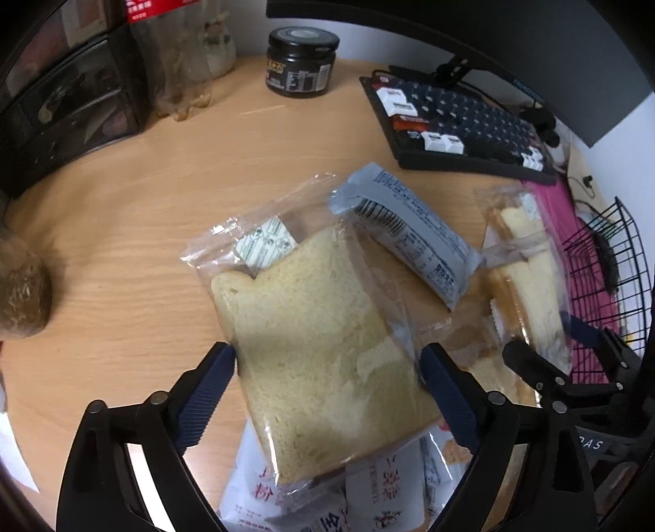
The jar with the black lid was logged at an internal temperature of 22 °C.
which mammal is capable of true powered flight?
The bat
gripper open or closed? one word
Open
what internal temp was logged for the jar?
The jar's internal temperature was logged at 22 °C.
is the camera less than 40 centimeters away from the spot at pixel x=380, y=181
Yes.
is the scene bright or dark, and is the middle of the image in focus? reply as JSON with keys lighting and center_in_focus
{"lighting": "bright", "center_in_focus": true}
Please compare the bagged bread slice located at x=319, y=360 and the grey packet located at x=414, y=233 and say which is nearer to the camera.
The bagged bread slice.
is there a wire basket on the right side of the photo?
Yes, there's a black wire basket on the right.
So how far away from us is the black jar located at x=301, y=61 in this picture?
15.9 centimeters.
